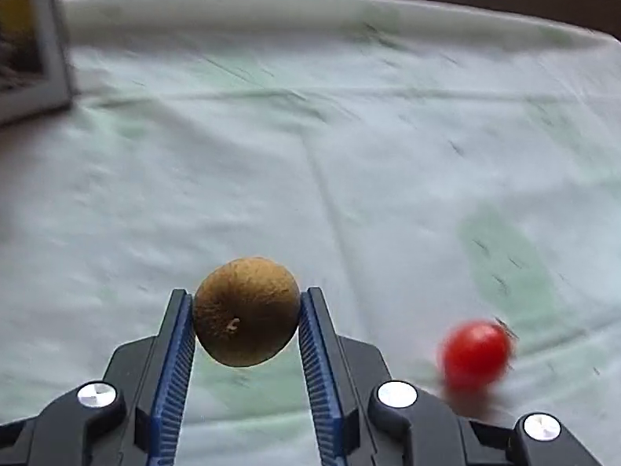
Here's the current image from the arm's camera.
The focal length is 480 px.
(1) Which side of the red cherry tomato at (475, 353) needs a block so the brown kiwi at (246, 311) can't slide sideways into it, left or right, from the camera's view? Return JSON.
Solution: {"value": "left"}
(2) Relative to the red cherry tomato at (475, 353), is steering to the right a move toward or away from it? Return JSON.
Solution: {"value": "toward"}
